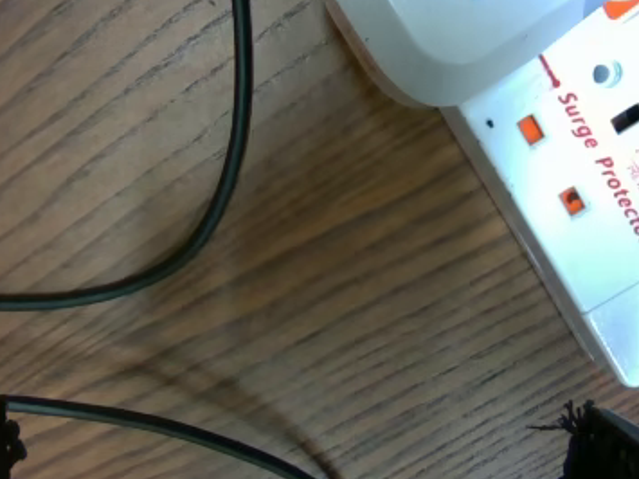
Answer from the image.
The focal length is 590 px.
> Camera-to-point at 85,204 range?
6.9 inches
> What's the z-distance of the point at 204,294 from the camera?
7.3 inches
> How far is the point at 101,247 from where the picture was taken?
7.1 inches
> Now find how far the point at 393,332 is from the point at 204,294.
2.4 inches
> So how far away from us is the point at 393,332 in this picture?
7.5 inches
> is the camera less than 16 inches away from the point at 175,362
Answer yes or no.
Yes
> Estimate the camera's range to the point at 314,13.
6.6 inches
